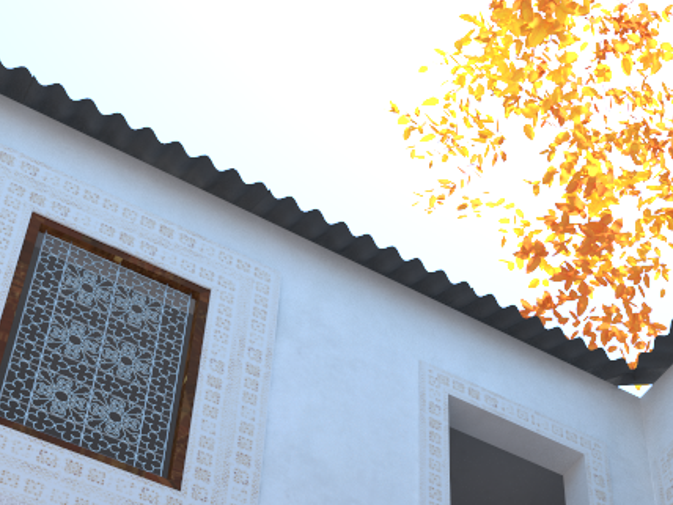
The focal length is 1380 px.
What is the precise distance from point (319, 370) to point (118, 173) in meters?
1.02

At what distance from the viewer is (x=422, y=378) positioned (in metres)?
5.30

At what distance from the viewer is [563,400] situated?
18.6 ft

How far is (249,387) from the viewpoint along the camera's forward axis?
4778 mm

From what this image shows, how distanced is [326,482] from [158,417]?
1739 mm

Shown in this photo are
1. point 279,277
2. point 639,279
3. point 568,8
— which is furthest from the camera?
point 639,279

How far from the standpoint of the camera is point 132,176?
17.4ft

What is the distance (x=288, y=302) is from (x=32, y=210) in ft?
3.14

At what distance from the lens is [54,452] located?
4157 mm

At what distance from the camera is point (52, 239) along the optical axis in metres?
4.87

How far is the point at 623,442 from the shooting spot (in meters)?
5.69

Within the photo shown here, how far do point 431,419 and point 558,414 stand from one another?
2.34ft

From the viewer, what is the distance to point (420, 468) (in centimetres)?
492

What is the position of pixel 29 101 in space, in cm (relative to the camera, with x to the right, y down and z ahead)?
(-109, -51, 531)

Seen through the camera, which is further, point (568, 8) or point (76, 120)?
point (568, 8)

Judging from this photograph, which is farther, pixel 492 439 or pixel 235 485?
pixel 492 439

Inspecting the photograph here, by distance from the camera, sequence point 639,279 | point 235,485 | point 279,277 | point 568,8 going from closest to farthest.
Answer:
point 235,485, point 279,277, point 568,8, point 639,279

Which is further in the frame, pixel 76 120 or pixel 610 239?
pixel 610 239

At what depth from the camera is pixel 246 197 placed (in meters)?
5.54

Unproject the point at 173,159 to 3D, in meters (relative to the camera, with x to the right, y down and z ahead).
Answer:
(-0.60, -0.33, 5.41)

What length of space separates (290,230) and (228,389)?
1.11 metres

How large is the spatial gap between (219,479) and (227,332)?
0.68 meters

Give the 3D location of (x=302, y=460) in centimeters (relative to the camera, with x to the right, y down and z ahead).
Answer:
(-12, 69, 466)
